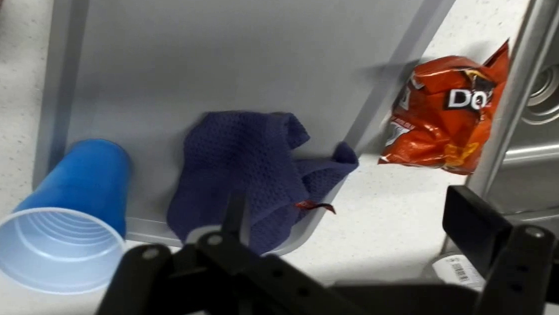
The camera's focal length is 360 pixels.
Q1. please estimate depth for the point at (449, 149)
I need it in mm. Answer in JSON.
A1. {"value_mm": 351}

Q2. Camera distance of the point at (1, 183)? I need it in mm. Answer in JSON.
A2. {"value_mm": 356}

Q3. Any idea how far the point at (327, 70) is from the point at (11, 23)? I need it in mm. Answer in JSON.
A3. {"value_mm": 265}

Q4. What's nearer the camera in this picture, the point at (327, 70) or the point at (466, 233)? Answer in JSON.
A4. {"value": "point at (466, 233)"}

